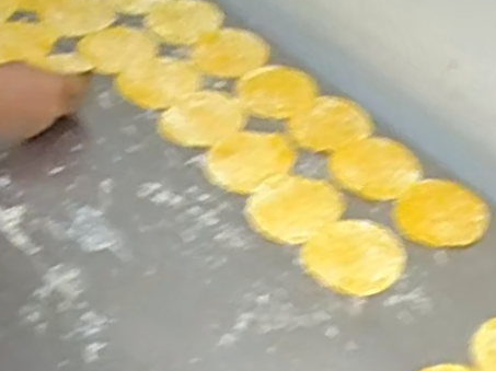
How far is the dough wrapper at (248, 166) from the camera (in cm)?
75.4
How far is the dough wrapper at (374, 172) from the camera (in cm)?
75.3
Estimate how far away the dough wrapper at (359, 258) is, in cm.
67.7
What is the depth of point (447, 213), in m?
0.712
